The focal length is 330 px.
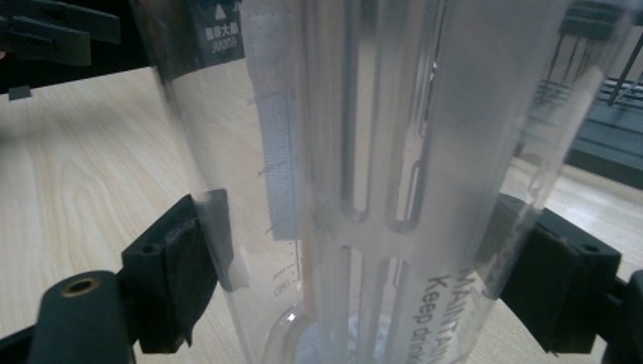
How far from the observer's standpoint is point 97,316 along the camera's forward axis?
0.05 m

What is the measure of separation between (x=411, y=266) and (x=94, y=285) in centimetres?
5.9

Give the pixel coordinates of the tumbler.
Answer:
(364, 152)

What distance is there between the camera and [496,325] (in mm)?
142

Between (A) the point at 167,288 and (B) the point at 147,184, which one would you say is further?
(B) the point at 147,184

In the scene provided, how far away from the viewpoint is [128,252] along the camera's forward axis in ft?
0.21

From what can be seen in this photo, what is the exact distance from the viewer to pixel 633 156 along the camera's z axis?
221 millimetres

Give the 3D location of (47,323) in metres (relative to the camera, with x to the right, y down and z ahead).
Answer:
(-0.043, 0.022, 0.052)

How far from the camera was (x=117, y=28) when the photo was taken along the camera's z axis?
301mm

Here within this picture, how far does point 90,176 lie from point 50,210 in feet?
0.13

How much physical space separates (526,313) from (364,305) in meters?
0.04

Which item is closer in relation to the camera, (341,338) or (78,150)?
(341,338)

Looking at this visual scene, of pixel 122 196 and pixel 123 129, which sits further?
pixel 123 129

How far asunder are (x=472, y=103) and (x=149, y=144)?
0.29 meters

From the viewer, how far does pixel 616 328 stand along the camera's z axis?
0.200ft

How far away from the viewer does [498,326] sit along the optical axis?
0.14 m

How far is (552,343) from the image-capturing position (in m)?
0.07

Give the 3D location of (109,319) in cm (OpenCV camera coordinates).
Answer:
(-3.4, 2.2, 5.3)
